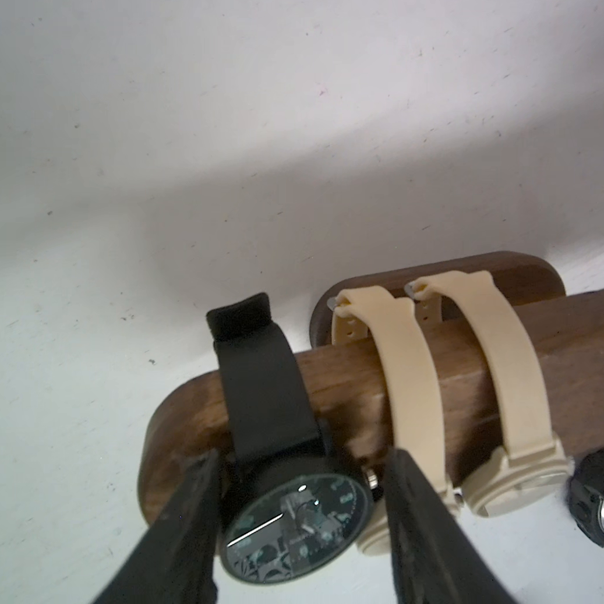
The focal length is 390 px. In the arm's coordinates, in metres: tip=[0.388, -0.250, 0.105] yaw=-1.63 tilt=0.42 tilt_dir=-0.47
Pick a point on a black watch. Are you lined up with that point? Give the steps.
Black watch: at (293, 523)
Spot straight below the gripper: (307, 471)
Offset right in the picture ≈ -0.003 m
Offset up in the picture ≈ -0.012 m
Picture right, in the arm's axes = (cos(yaw), sin(yaw)) = (cos(-1.63), sin(-1.63)) = (-0.059, -0.998)
Picture up, in the arm's axes = (-sin(yaw), cos(yaw)) = (0.998, -0.059)
Move = offset right × picture right + offset up × picture up = -0.003 × (-0.059, -0.998) + (-0.012) × (0.998, -0.059) = (-0.012, 0.004) m
Target = tip + move = (0.388, -0.250) + (-0.012, 0.004) = (0.376, -0.246) m
Length of the move = √((-0.012)² + 0.004²) = 0.013 m
Lined up (within 0.02 m)? 0.013 < 0.02, so yes
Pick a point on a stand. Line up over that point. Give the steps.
Stand: at (601, 365)
Spot straight below the gripper: (307, 471)
Offset right in the picture ≈ 0.093 m
Offset up in the picture ≈ 0.014 m
Picture right, in the arm's axes = (cos(yaw), sin(yaw)) = (cos(-1.63), sin(-1.63)) = (-0.059, -0.998)
Picture up, in the arm's axes = (-sin(yaw), cos(yaw)) = (0.998, -0.059)
Move = offset right × picture right + offset up × picture up = 0.093 × (-0.059, -0.998) + 0.014 × (0.998, -0.059) = (0.008, -0.094) m
Target = tip + move = (0.388, -0.250) + (0.008, -0.094) = (0.396, -0.344) m
Length of the move = √(0.008² + (-0.094)²) = 0.094 m
Lined up before moving (within 0.02 m)? 0.094 ≥ 0.02, so no
